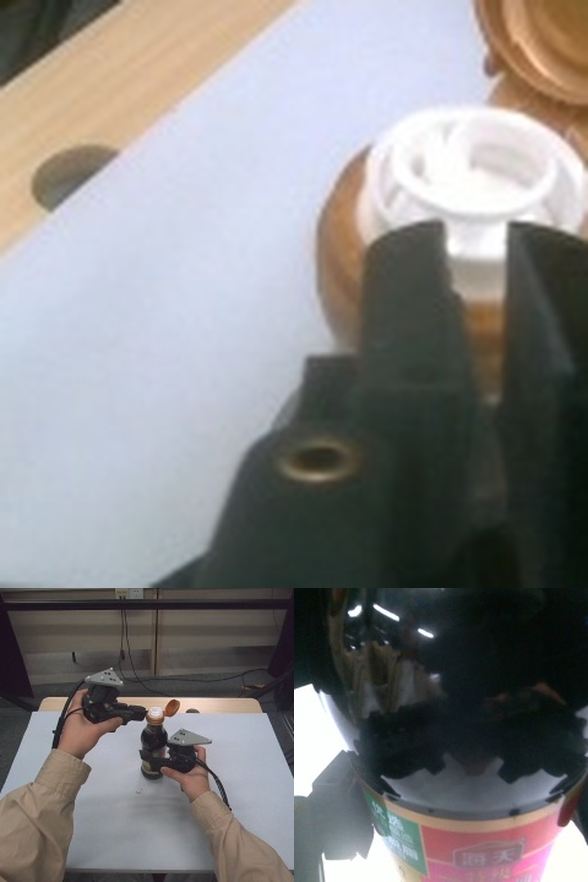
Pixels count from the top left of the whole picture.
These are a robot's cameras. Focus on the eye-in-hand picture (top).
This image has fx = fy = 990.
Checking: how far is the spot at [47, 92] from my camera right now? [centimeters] Roughly 54.0 centimeters.
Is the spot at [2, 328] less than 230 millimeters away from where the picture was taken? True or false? False.
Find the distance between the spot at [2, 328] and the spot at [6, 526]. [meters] Roughly 0.089 meters.
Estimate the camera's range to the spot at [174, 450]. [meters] Roughly 0.378 meters.
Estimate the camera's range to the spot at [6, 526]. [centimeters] Roughly 35.9 centimeters.
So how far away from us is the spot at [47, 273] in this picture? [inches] Roughly 17.0 inches.
